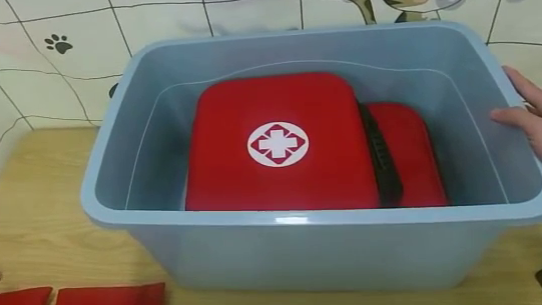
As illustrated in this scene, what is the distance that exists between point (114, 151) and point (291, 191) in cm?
18.6

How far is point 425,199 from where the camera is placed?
1.784ft

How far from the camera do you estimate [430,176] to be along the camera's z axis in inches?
22.17

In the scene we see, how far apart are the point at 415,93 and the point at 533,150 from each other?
23.7 centimetres

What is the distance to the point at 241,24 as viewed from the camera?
591 millimetres

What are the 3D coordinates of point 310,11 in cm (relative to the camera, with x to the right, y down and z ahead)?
(5.0, -19.7, 58.4)

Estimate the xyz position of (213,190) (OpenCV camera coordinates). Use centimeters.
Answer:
(-6.0, 4.3, 49.9)

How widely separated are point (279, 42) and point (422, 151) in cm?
22.2

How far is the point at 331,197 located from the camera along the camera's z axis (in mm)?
480

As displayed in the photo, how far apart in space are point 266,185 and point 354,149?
106 mm

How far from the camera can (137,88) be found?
1.766 ft

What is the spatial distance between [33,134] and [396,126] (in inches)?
22.81

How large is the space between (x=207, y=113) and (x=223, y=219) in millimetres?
197

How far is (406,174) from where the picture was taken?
21.97 inches

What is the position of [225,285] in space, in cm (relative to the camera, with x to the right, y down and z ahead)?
(-5.5, 17.1, 58.1)

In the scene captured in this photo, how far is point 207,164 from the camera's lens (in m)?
0.519

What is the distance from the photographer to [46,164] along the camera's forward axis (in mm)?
738

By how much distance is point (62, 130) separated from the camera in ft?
2.588
